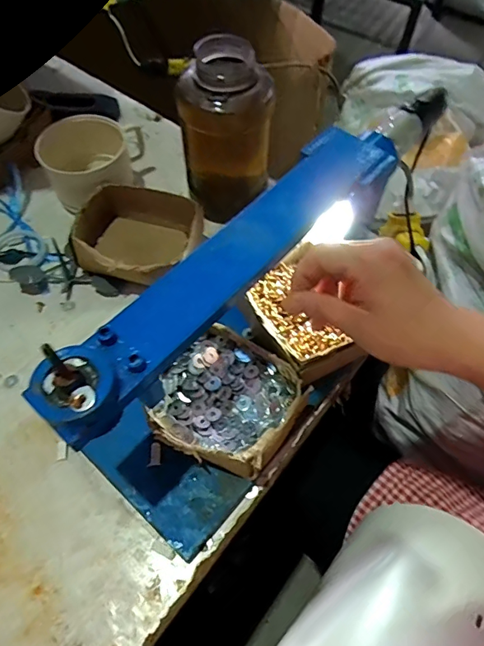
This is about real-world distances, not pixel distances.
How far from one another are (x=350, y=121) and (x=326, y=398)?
874mm

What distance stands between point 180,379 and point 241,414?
6.7 cm

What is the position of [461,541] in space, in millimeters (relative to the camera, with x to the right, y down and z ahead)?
(178, 178, 361)

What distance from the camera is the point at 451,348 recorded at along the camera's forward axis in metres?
0.308

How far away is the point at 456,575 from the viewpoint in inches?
13.18

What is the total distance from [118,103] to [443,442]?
69.0 cm

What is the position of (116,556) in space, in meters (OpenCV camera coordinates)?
(-0.108, 0.201, 0.381)

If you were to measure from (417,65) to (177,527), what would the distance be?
3.683ft

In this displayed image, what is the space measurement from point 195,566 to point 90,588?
0.088m

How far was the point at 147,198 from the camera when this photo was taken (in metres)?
0.545

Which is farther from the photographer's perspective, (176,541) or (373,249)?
(176,541)

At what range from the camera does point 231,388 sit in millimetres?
425

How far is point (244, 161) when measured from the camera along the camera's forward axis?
0.541 m

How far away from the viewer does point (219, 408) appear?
41.7 cm

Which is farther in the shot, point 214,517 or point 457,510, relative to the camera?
point 457,510

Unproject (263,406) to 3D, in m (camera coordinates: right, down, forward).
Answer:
(0.020, 0.078, 0.414)

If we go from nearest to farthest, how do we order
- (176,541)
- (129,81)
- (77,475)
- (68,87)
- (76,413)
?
(76,413)
(176,541)
(77,475)
(68,87)
(129,81)

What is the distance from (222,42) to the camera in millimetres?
470

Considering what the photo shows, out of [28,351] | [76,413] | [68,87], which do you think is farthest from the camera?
[68,87]

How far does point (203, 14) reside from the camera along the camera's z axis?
1.181m

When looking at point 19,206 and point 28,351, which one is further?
point 19,206

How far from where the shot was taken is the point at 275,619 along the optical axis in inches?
37.12

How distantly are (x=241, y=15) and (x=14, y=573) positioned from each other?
1.316 m
